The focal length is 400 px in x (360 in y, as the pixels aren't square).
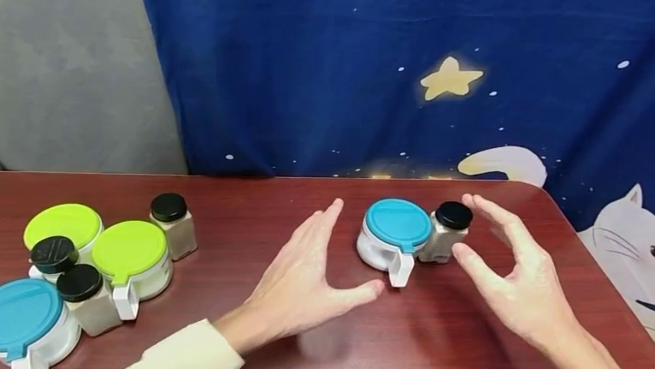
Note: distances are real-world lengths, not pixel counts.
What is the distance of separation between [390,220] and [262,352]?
0.24 meters

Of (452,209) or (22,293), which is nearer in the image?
(22,293)

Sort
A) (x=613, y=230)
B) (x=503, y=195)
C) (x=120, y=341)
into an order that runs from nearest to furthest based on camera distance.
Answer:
(x=120, y=341) → (x=613, y=230) → (x=503, y=195)

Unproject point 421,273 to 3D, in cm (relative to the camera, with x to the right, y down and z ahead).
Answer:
(12.7, 13.6, 57.4)

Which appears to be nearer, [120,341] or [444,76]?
[120,341]

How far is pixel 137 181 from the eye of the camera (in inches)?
24.13

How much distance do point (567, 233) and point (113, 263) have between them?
65.3cm

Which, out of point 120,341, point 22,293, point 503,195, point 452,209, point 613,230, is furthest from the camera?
point 503,195

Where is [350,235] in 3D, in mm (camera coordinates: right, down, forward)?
(33, 82, 599)

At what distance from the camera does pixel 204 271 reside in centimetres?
52.3

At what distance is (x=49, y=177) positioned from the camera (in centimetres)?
59.2

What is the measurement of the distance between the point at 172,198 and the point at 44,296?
0.18 metres

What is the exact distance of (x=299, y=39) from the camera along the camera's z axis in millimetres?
482

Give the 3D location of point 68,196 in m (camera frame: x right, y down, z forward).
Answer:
(-0.388, 0.021, 0.564)

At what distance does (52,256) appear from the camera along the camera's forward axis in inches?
15.13

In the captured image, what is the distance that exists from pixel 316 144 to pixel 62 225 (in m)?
0.37

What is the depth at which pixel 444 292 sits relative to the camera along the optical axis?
0.55m

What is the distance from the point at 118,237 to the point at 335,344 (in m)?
0.29

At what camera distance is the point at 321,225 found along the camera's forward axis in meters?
0.42

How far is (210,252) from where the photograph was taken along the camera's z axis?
544 millimetres

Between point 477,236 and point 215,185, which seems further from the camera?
point 215,185

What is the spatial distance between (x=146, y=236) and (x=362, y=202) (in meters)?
0.34

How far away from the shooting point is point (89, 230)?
1.488 ft
